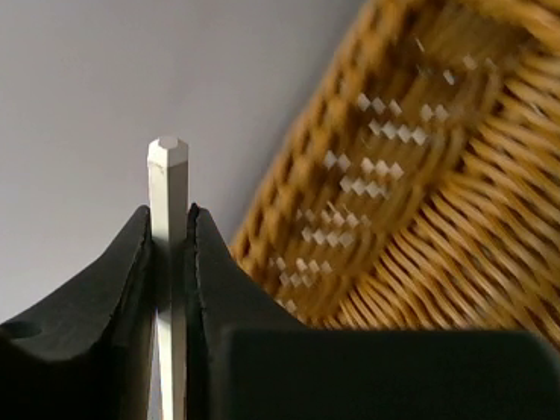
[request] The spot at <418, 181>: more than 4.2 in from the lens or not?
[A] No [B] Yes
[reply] B
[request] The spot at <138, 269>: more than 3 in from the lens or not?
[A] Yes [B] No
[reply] A
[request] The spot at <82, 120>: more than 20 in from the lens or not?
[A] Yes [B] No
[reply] B
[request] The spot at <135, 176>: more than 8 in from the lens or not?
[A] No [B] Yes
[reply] B
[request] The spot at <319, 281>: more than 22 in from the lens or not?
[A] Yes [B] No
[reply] B
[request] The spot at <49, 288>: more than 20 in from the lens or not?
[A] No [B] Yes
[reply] A
